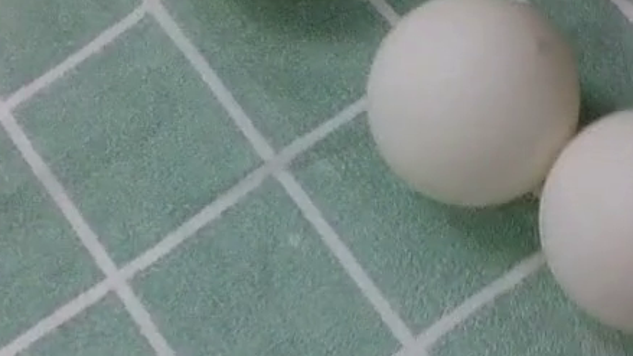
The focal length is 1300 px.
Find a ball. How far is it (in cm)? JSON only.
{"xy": [472, 78], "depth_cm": 23.1}
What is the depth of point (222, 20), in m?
0.28
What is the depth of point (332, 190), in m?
0.26
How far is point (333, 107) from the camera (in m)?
0.27
